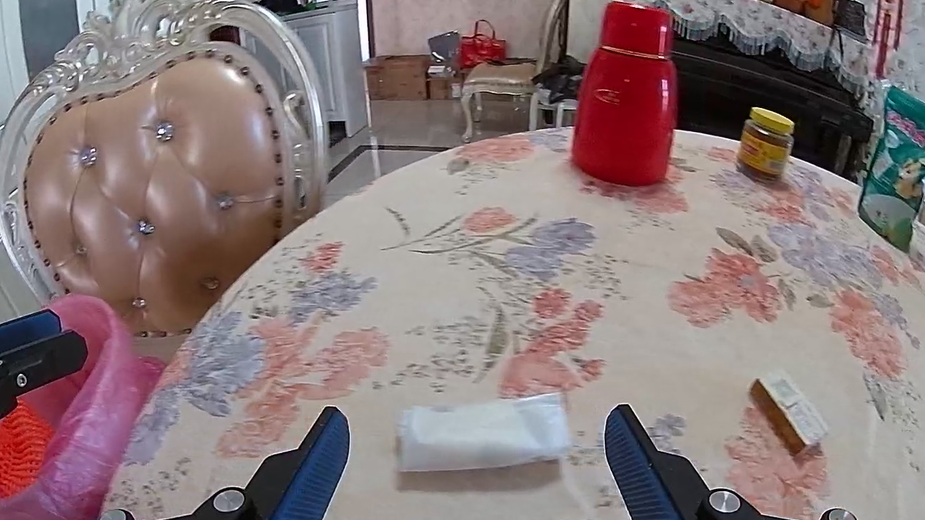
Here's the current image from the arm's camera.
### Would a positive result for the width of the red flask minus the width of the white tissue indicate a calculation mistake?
no

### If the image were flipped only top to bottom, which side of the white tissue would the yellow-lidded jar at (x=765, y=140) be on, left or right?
right

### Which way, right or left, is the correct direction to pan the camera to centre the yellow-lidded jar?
right

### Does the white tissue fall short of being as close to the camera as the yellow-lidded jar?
no

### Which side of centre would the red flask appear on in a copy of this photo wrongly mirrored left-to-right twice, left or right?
right

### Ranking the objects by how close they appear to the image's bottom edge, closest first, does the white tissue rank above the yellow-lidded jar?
yes

